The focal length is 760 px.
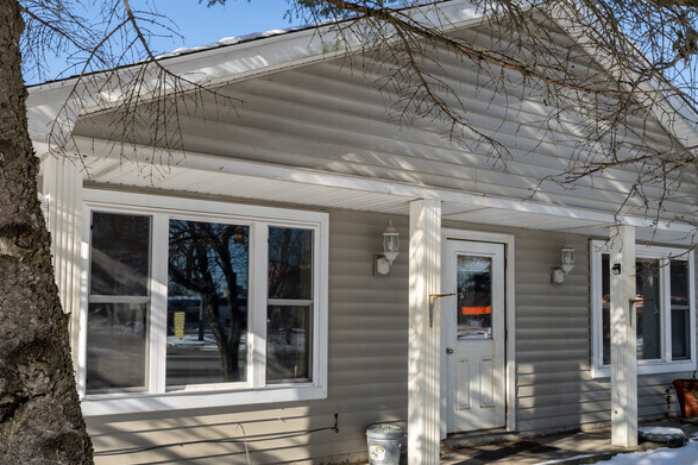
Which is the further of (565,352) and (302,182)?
(565,352)

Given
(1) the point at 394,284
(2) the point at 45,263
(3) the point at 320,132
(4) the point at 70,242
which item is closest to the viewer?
(2) the point at 45,263

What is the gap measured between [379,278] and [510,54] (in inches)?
98.5

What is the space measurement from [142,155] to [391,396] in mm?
3588

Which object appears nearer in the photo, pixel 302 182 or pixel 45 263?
pixel 45 263

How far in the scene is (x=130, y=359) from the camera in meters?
6.10

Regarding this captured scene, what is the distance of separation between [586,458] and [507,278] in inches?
86.7

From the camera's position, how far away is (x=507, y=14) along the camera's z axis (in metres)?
3.64

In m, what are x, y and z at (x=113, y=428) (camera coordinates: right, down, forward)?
(-1.82, 1.52, 5.91)

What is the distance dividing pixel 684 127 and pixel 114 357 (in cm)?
672

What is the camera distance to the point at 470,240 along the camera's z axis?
27.4 feet

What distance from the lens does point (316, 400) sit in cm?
696

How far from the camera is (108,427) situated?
232 inches

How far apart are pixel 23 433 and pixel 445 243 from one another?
20.8ft

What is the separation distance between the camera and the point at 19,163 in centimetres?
230

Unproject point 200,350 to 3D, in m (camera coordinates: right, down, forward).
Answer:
(-1.26, 1.00, 6.49)

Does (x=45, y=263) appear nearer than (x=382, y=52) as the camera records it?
Yes

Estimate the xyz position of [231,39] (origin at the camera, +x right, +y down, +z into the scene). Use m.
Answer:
(-0.84, -1.38, 5.54)

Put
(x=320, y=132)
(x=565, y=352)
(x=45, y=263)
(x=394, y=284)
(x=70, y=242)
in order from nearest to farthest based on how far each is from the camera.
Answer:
(x=45, y=263) → (x=70, y=242) → (x=320, y=132) → (x=394, y=284) → (x=565, y=352)

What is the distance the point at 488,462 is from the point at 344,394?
1501 millimetres

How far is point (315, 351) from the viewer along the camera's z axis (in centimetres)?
701

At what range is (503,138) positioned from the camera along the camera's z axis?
24.2ft

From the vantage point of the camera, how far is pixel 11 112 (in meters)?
2.32
